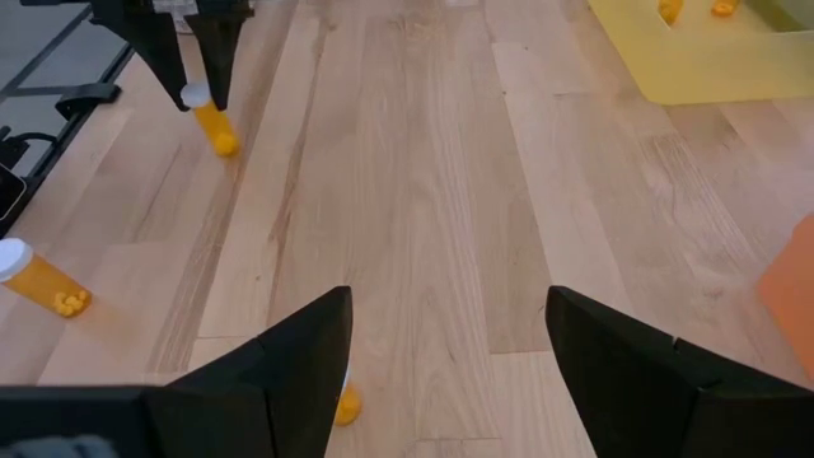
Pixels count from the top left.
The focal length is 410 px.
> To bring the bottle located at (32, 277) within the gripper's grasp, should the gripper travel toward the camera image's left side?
yes
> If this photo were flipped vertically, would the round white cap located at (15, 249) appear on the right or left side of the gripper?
left
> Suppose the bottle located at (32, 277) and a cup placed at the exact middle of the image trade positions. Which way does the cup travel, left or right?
left
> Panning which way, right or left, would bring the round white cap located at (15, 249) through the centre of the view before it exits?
left
